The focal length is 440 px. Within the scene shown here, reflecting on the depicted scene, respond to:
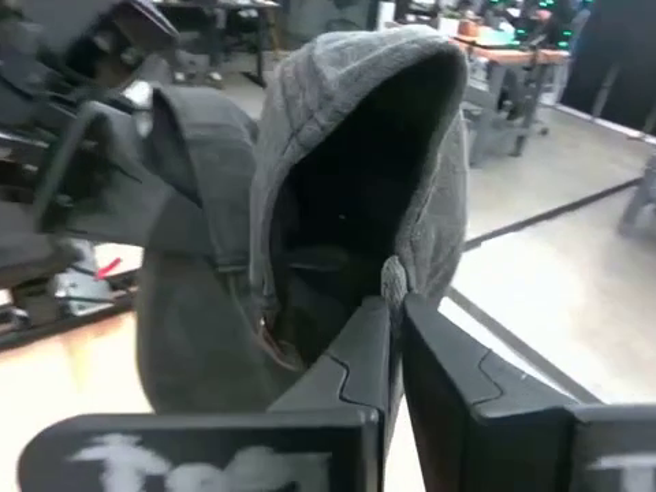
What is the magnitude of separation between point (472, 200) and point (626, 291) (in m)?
1.08

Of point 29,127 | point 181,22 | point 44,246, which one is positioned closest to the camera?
point 29,127

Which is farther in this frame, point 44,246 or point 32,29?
point 44,246

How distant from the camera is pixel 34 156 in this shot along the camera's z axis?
0.18 metres

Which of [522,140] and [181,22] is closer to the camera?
[522,140]

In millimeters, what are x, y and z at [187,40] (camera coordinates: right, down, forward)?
(-1394, -2060, 4528)

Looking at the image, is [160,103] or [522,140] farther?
[522,140]

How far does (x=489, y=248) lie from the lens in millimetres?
2449

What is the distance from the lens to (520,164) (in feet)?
11.50

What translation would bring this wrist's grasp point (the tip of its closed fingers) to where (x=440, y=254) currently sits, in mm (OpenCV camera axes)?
(17, -15, 30)

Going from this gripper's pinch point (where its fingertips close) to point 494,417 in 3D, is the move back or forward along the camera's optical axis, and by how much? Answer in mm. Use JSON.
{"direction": "back", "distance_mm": 54}

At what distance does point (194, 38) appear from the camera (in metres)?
4.57

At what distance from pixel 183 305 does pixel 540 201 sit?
126.36 inches

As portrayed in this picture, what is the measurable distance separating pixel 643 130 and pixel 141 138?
5129mm

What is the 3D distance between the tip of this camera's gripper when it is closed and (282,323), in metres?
0.06

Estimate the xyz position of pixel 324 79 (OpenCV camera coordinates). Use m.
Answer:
(-0.001, -0.043, 0.114)

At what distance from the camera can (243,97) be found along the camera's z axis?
4.35 meters

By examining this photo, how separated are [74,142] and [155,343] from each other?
89 millimetres

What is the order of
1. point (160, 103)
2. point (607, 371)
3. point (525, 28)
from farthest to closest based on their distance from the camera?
point (525, 28), point (607, 371), point (160, 103)

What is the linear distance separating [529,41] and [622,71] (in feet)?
5.00

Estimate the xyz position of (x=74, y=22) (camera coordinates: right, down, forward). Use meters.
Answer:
(-0.110, -0.097, 0.200)

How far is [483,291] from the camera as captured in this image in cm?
212.9

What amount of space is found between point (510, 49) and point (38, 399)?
11.646 ft

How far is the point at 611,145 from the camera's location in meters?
4.16

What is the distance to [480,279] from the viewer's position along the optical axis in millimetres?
2201

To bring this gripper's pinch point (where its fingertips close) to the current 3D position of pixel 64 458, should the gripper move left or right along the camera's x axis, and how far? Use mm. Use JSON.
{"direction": "left", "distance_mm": 39}

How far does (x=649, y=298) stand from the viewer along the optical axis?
2179 mm
